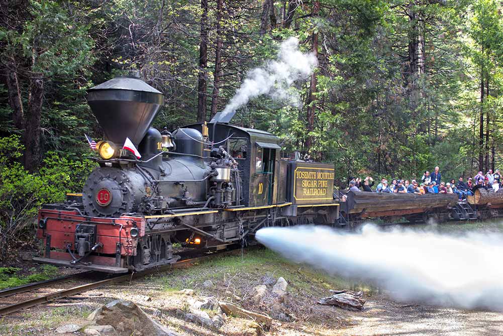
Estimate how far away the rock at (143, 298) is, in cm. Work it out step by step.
Endpoints: (138, 297), (151, 300)
Actual size: about 21.7 cm
Apparent size = sqrt((151 - 138)^2 + (300 - 297)^2) = 13 px
Focal length: about 480 px
Distance = focal length * actual size / apparent size = 480 * 21.7 / 13 = 801.2 cm
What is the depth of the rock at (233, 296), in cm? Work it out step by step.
Endpoints: (225, 291), (241, 300)
Actual size: about 34.5 cm
Apparent size = sqrt((241 - 225)^2 + (300 - 291)^2) = 18 px
Distance = focal length * actual size / apparent size = 480 * 34.5 / 18 = 920.0 cm
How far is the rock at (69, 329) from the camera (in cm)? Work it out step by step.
Endpoints: (55, 329), (81, 327)
Actual size: about 30.2 cm
Apparent size = sqrt((81 - 55)^2 + (329 - 327)^2) = 26 px
Distance = focal length * actual size / apparent size = 480 * 30.2 / 26 = 557.5 cm
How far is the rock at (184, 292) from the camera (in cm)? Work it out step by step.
Endpoints: (176, 292), (194, 292)
Actual size: about 30.3 cm
Apparent size = 194 - 176 = 18 px
Distance = focal length * actual size / apparent size = 480 * 30.3 / 18 = 808.0 cm
